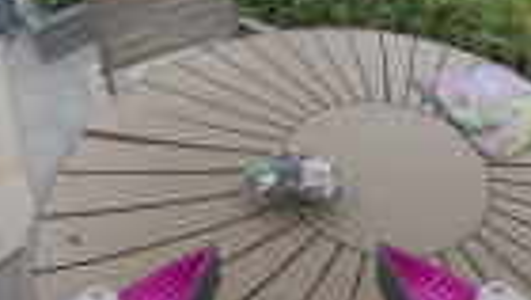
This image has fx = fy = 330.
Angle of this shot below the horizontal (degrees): 41
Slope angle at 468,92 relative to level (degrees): 0
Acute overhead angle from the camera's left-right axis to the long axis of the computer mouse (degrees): 4
